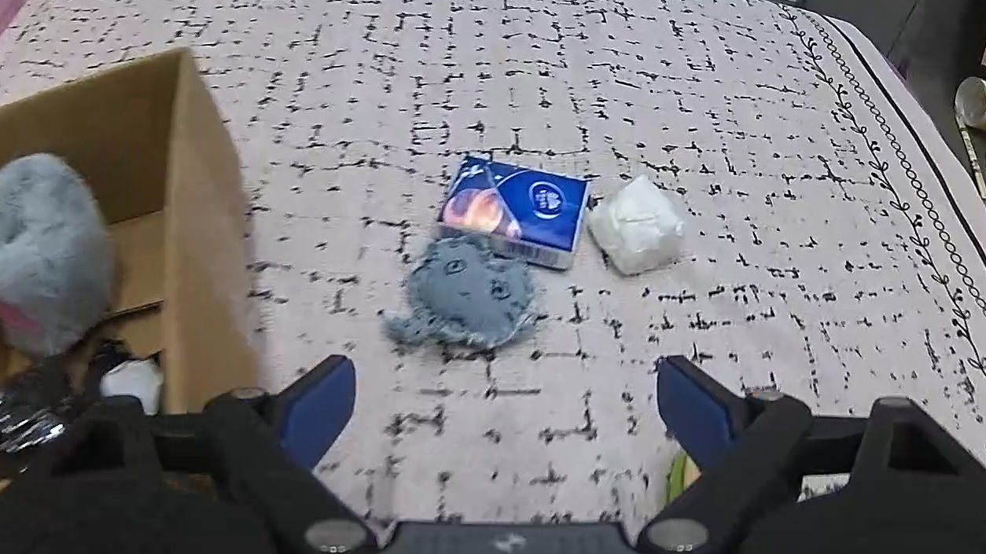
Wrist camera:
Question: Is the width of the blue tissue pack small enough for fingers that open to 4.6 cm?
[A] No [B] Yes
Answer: [A]

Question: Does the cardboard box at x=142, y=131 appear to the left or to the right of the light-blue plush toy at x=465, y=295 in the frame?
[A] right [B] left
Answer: [B]

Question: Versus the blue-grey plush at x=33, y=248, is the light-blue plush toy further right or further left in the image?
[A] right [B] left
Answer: [A]

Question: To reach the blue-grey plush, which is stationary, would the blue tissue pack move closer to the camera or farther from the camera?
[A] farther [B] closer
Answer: [B]

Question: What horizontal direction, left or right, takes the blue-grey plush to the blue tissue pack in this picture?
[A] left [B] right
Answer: [B]

